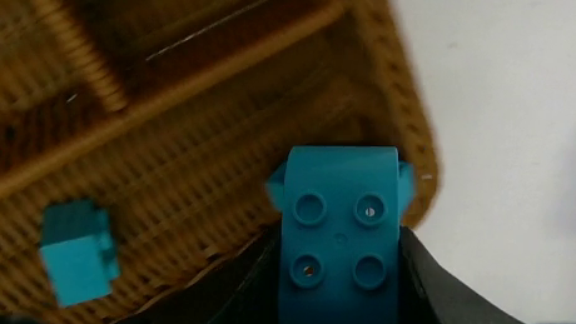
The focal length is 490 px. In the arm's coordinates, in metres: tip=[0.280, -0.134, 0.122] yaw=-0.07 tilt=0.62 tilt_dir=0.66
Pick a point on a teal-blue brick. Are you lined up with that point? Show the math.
Teal-blue brick: pixel (342, 198)
Where the gripper would land if it went straight down: (341, 231)
Error right in the picture ~ -0.004 m
Error up in the picture ~ 0.019 m
Picture right, in the arm's axes = (cos(yaw), sin(yaw)) = (cos(-0.07), sin(-0.07)) = (0.998, -0.070)
Picture up, in the arm's axes = (-sin(yaw), cos(yaw)) = (0.070, 0.998)
Move = error right * picture right + error up * picture up = -0.004 * (0.998, -0.070) + 0.019 * (0.070, 0.998) = (-0.003, 0.019) m
Target = tip + move = (0.280, -0.134) + (-0.003, 0.019) = (0.277, -0.115) m
Length of the move = sqrt((-0.003)**2 + 0.019**2) = 0.019 m
Lined up (within 0.02 m)? 0.019 < 0.02, so yes
